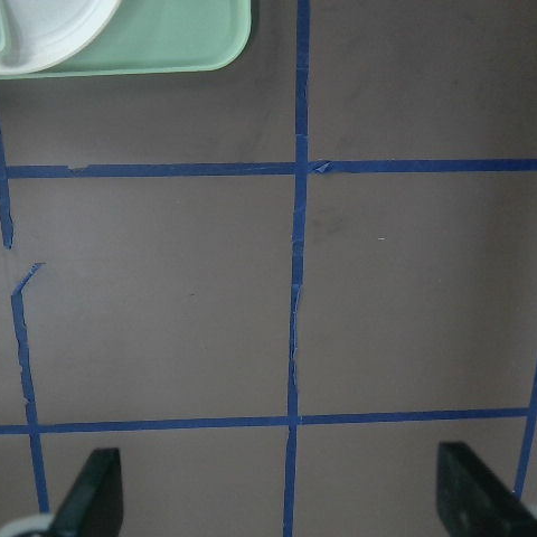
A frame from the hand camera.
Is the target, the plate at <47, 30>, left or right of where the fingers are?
left
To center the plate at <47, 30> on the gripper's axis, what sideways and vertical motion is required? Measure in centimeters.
left: 15.6 cm, up: 21.2 cm
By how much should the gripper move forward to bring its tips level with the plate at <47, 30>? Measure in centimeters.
25.0 cm
